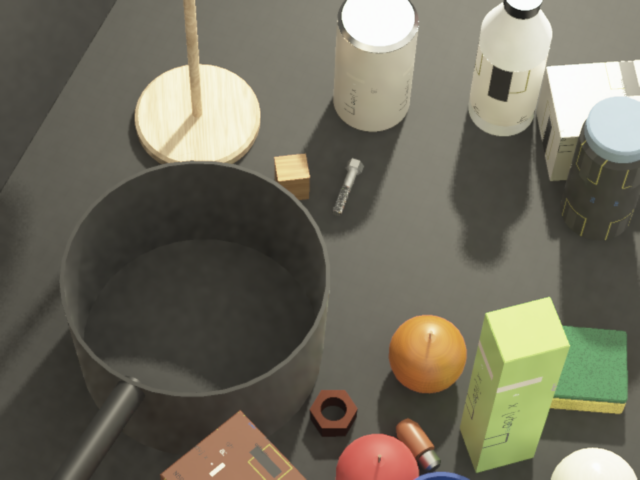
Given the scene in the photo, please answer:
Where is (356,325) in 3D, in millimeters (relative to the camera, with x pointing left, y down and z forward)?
(-29, 69, 1375)

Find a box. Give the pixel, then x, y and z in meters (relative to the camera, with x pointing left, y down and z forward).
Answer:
[513, 383], at (-0.134, 0.099, 1.181)

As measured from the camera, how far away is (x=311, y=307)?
1378 millimetres

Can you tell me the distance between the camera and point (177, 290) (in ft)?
4.537

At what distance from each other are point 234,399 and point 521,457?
0.237 meters

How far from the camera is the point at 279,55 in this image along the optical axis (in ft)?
4.946

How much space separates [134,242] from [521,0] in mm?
364

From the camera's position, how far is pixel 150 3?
1.533 m

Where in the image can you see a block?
[293,175]

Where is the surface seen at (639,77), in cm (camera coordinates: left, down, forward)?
(-26.6, -13.5, 142.1)

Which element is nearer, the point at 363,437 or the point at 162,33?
the point at 363,437

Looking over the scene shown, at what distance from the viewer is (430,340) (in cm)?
130.7

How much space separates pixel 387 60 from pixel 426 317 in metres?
0.213

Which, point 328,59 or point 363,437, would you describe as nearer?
point 363,437

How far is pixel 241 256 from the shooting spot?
140.0cm

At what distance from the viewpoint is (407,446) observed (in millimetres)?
1308

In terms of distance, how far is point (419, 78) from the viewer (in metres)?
1.498

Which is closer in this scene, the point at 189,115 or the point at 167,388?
the point at 167,388

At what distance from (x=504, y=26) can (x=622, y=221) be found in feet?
0.614
